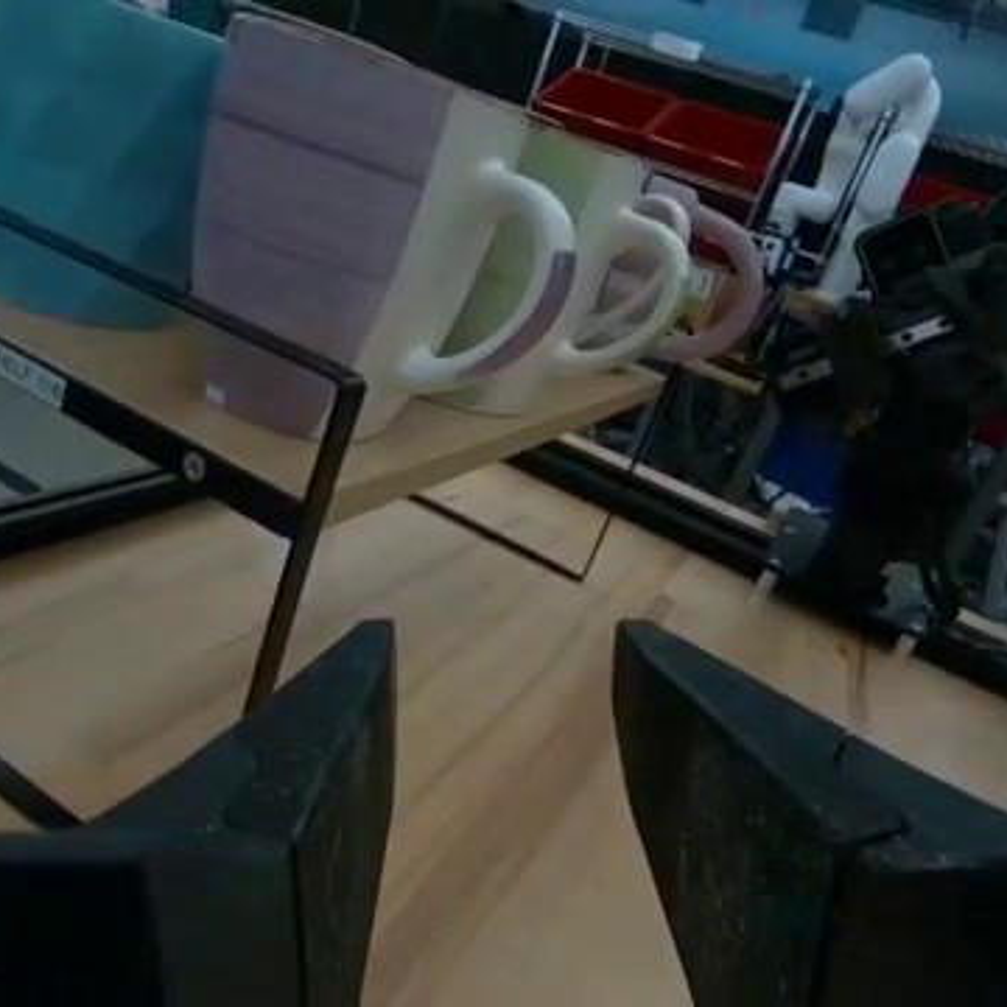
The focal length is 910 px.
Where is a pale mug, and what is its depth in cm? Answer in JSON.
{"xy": [365, 186], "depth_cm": 22.4}
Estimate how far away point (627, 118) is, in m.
4.102
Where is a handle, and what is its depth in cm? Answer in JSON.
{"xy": [507, 194], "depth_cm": 23.4}
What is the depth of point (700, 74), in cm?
432.9
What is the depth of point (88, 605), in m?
0.415
